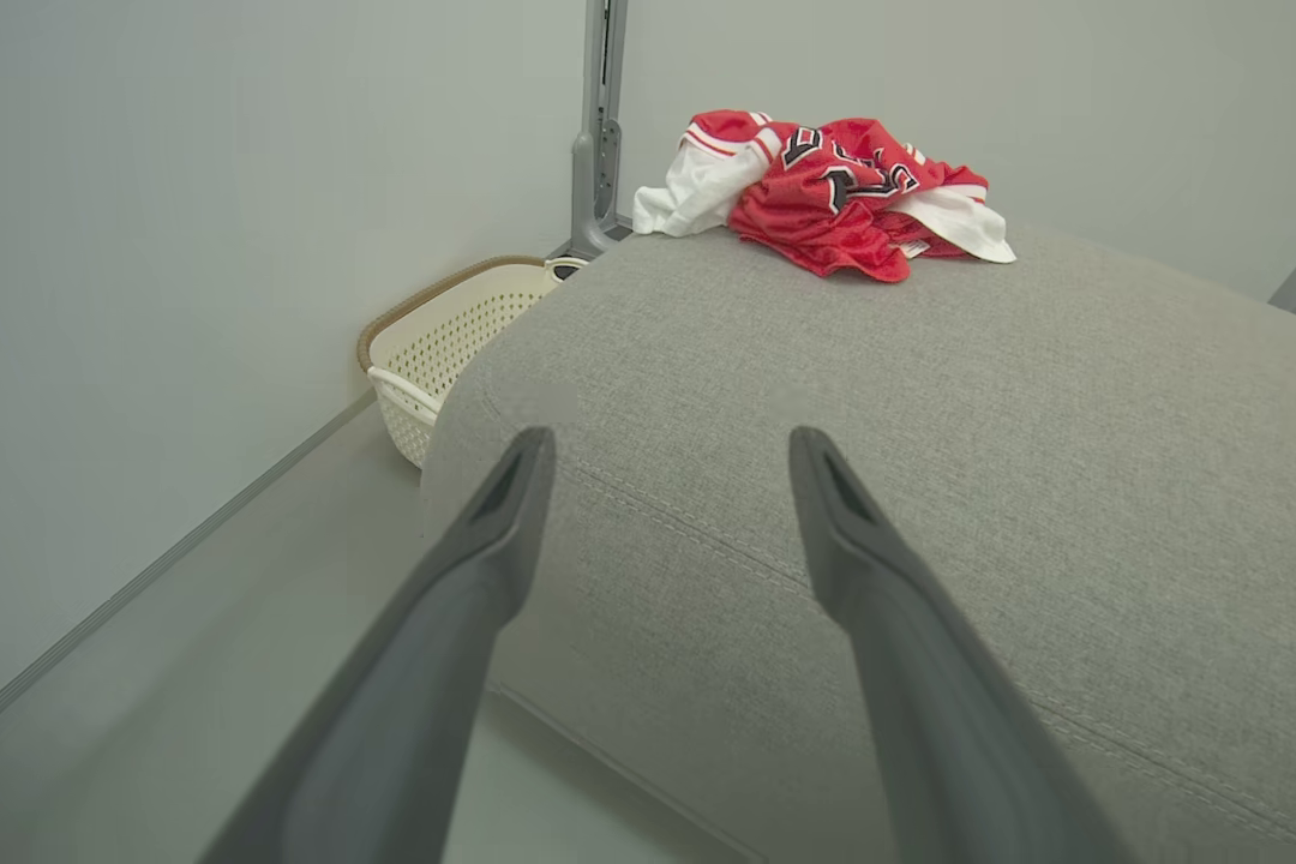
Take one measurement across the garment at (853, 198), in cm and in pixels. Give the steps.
True size ≈ 24.0 cm
Opposite edges: (665, 179), (999, 213)
Apparent size = √((999 − 665)² + (213 − 179)²) = 336 px
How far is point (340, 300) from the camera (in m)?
0.570
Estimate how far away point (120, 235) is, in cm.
37.2
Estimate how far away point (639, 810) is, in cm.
39.6
